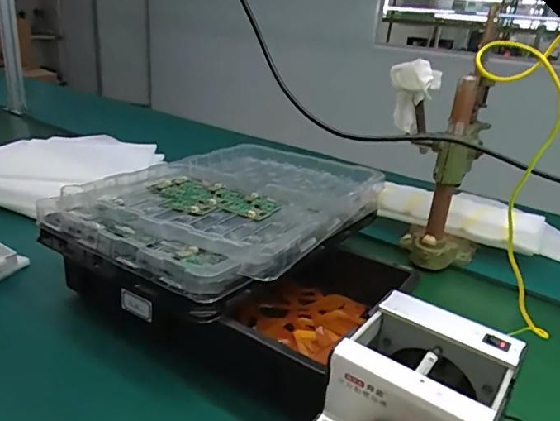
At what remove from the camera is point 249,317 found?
64.9 centimetres

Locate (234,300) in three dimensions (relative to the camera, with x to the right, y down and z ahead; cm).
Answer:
(-5.1, 10.1, 52.7)

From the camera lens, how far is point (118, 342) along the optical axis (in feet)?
2.059

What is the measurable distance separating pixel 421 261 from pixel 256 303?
1.066 ft

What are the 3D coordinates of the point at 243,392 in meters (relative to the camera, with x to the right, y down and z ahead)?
(-0.045, 0.222, 0.574)

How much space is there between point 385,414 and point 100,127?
1.815 meters

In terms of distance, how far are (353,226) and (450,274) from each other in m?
0.217

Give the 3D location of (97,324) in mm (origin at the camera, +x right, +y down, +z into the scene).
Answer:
(-249, 156, 642)

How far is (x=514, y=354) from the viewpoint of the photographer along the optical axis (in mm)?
383

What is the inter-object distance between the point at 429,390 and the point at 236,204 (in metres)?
0.418

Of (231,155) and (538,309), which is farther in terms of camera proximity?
(231,155)

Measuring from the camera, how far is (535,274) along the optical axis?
81.3 cm

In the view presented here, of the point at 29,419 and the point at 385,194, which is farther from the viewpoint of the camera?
the point at 385,194

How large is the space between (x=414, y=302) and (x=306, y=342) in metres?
0.210

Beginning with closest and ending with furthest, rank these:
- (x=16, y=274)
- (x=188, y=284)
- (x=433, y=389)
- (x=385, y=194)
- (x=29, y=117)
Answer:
1. (x=433, y=389)
2. (x=188, y=284)
3. (x=16, y=274)
4. (x=385, y=194)
5. (x=29, y=117)

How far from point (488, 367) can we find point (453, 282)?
46.7 centimetres

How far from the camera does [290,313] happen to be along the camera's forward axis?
0.666 meters

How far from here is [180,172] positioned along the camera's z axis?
2.719 feet

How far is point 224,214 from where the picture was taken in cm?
65.5

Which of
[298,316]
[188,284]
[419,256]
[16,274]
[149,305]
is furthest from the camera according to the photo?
[419,256]

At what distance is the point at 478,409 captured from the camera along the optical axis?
32.5 cm

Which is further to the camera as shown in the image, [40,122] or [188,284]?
[40,122]

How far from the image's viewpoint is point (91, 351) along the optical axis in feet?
2.059
